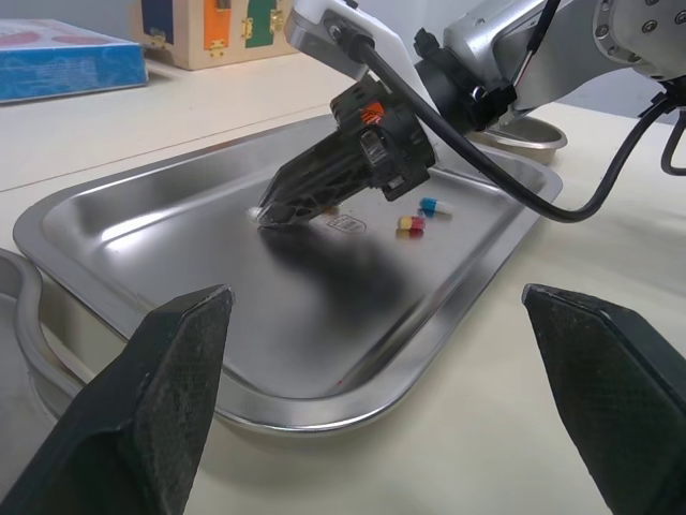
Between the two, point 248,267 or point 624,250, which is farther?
point 624,250

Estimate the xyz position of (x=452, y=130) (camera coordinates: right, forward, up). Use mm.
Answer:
(44, 170, 52)

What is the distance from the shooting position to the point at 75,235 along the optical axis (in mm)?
205

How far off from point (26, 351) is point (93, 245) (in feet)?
0.308

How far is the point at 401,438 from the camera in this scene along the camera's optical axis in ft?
0.445

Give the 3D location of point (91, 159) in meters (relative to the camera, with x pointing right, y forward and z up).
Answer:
(-0.184, 0.308, 0.074)

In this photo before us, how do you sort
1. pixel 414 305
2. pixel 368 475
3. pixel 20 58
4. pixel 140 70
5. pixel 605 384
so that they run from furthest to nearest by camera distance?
pixel 140 70
pixel 20 58
pixel 414 305
pixel 368 475
pixel 605 384

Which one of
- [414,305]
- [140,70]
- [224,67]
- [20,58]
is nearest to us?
[414,305]

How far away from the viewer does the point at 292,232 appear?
25.0cm

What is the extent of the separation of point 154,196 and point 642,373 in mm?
252

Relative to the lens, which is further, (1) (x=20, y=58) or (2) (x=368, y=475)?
(1) (x=20, y=58)

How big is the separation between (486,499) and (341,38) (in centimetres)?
17.8

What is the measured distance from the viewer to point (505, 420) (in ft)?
0.478

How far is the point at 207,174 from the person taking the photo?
282 millimetres

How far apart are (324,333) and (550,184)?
8.33 inches

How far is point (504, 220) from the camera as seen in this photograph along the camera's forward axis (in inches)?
11.01

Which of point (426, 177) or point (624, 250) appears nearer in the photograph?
point (426, 177)

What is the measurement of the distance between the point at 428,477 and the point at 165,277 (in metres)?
0.144

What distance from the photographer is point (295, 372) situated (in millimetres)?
156

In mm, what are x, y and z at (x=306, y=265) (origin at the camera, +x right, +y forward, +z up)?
(-19, 221, -3)

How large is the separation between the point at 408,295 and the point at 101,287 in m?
0.132

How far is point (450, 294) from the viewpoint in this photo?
173 mm

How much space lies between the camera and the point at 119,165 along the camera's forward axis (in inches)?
11.94
